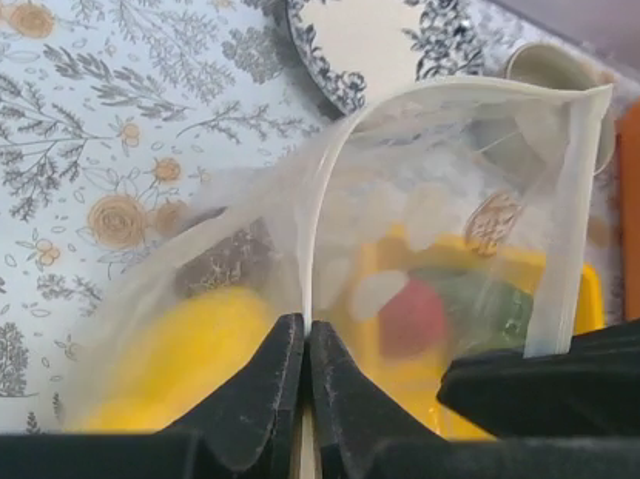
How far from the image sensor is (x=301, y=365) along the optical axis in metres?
0.12

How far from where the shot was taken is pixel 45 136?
41.7cm

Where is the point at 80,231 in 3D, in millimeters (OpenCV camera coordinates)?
(-163, -5, 410)

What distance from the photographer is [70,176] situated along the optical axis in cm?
41.7

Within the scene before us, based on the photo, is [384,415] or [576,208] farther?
[576,208]

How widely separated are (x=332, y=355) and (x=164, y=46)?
422 mm

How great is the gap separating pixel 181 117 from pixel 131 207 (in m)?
0.09

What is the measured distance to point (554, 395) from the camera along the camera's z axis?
17.4 cm

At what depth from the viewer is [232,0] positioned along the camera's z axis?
0.52 meters

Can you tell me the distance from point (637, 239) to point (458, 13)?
298mm

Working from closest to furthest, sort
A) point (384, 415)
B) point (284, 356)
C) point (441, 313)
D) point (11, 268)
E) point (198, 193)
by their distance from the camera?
point (384, 415) → point (284, 356) → point (441, 313) → point (11, 268) → point (198, 193)

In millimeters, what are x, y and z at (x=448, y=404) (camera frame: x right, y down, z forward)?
(40, 52, 190)

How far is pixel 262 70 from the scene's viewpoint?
516mm

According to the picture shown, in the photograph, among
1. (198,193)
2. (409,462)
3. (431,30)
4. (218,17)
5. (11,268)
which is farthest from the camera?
(431,30)

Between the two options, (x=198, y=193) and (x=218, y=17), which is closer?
(x=198, y=193)

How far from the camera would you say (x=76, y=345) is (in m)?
0.39

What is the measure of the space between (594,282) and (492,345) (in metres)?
0.38

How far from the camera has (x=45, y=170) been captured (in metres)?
0.41

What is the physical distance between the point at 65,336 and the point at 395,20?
1.367ft

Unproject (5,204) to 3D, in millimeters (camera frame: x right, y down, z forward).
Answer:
(-207, -23, 393)

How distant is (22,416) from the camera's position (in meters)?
0.36

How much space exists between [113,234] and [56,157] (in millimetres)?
66

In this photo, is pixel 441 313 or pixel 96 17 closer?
pixel 441 313
